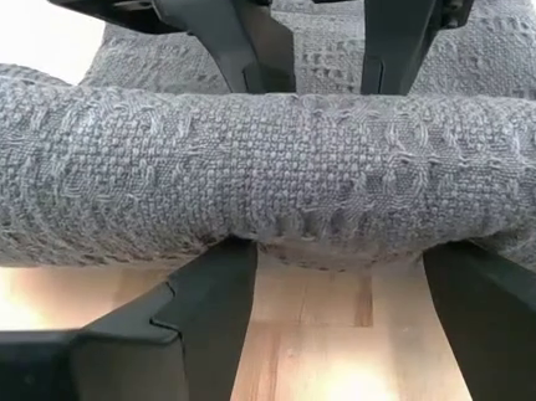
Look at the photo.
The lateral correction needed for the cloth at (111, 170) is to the left.
